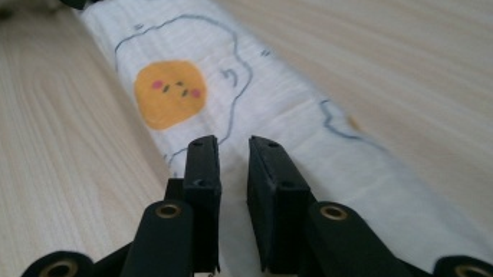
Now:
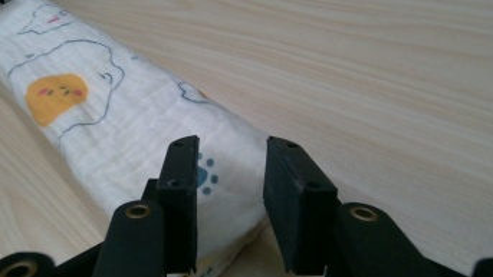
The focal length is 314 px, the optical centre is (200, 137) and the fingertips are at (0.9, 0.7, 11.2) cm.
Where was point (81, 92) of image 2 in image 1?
[199, 93]
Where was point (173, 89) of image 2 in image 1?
[314, 111]
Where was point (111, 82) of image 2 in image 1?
[235, 85]
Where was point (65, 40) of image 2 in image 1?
[180, 14]
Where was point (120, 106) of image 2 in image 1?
[245, 125]
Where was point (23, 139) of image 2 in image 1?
[115, 120]
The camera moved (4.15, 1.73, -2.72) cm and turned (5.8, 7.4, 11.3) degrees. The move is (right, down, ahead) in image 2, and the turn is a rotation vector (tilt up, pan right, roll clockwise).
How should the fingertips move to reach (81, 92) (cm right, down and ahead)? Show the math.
In image 1: (199, 93)
Lens distortion: small
Without the rotation = (199, 93) rotated by (-5.8, -7.4, -11.3) degrees = (153, 130)
Parallax in x = 153 - 81 = 72 px
Pixels from centre = 153 - 200 = -47 px
Depth = (focal length · move right - pixels from centre · move ahead) / parallax = (314 · 4.15 - (-47) · (-2.72)) / 72 = (1303.1 - 127.84) / 72 = 1175.26 / 72 = 16.3 cm
Right of the camera = (x - centre x) · depth / focal length = (81 - 200) · 16.3 / 314 = -6.2 cm
Down from the camera = (y - centre y) · depth / focal length = (92 - 137) · 16.3 / 314 = -2.3 cm
Offset = (right, down, depth) - fingertips = (-6.2, -2.3, 16.3) - (0.9, 0.7, 11.2) = (-7.1, -3.0, 5.1) cm
Between the fingers? no
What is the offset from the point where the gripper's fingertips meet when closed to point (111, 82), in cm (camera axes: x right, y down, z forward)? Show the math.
In image 1: (235, 85)
Lens distortion: small
Without the rotation = (235, 85) rotated by (-5.8, -7.4, -11.3) degrees = (187, 115)
Parallax in x = 187 - 111 = 76 px
Pixels from centre = 187 - 200 = -13 px
Depth = (focal length · move right - pixels from centre · move ahead) / parallax = (314 · 4.15 - (-13) · (-2.72)) / 76 = (1303.1 - 35.36) / 76 = 1267.74 / 76 = 16.7 cm
Right of the camera = (x - centre x) · depth / focal length = (111 - 200) · 16.7 / 314 = -4.7 cm
Down from the camera = (y - centre y) · depth / focal length = (82 - 137) · 16.7 / 314 = -2.9 cm
Offset = (right, down, depth) - fingertips = (-4.7, -2.9, 16.7) - (0.9, 0.7, 11.2) = (-5.6, -3.6, 5.5) cm
Between the fingers? no
